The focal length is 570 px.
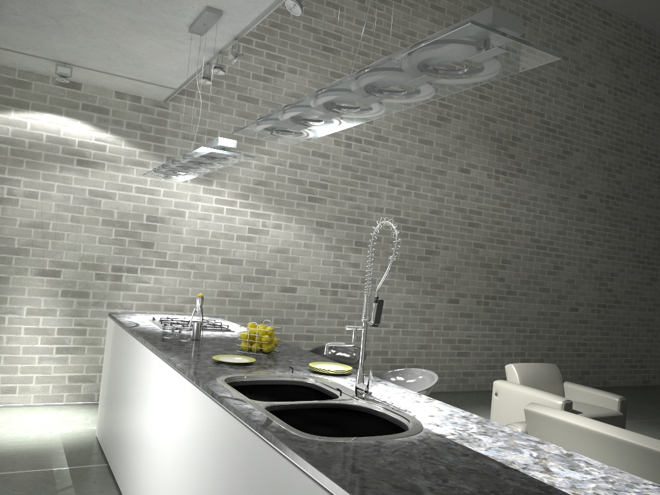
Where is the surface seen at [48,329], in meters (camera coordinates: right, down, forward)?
(-2.58, 0.75, 5.23)

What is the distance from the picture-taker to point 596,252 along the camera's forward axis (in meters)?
9.03

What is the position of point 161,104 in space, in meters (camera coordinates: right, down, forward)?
(-1.68, -1.42, 5.69)

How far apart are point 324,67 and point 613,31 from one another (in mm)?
5452

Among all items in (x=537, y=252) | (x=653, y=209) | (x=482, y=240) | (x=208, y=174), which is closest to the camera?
(x=208, y=174)

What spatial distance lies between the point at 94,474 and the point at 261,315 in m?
2.72

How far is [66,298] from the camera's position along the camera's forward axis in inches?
209

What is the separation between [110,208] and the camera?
548 cm

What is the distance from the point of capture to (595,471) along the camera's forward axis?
65.3 inches

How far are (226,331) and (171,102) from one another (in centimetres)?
283

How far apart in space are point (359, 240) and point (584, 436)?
3.78 m

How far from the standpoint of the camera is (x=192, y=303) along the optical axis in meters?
5.88

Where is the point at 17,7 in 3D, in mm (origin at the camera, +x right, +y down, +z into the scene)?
(-2044, -1571, 3741)

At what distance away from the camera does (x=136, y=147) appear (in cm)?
559

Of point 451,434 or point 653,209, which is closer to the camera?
point 451,434

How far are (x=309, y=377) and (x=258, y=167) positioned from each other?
392 cm

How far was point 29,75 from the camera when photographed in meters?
5.12

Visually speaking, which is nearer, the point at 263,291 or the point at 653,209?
the point at 263,291

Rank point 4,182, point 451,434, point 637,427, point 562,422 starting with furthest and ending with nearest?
point 637,427, point 4,182, point 562,422, point 451,434

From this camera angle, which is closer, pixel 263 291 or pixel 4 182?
pixel 4 182

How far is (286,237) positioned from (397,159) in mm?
1810

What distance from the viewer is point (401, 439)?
1791 millimetres

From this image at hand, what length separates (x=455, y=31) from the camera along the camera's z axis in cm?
126
